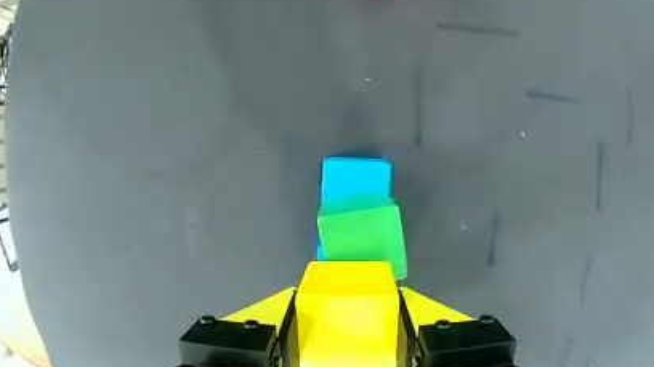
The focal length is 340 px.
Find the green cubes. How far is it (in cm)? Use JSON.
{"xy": [361, 234], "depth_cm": 12.1}
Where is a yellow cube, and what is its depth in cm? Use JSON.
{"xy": [347, 313], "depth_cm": 8.7}
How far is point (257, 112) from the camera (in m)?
0.172
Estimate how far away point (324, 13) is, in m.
0.169
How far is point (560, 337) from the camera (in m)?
0.193
